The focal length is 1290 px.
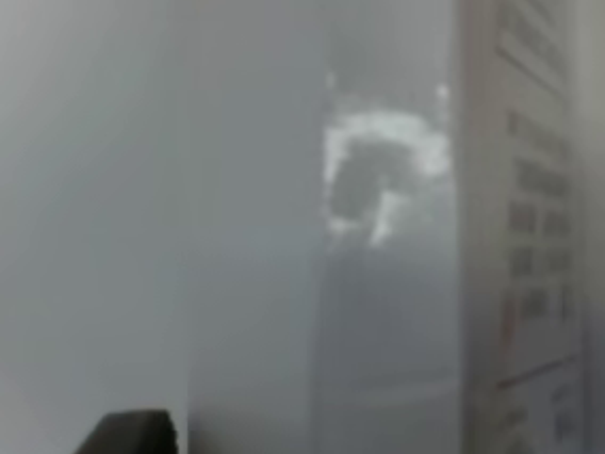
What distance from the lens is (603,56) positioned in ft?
0.594

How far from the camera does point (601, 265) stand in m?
0.180

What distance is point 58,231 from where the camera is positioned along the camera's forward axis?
21.2 centimetres

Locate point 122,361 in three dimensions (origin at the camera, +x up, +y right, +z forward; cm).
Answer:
(-2.0, -2.7, 20.3)

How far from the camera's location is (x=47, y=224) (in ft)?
0.699

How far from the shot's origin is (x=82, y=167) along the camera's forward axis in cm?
21.1

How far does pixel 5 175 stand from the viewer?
0.217m

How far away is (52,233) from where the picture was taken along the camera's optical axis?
21.2 centimetres

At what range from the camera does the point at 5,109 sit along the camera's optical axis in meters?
0.219

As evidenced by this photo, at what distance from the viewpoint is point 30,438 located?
20.8cm
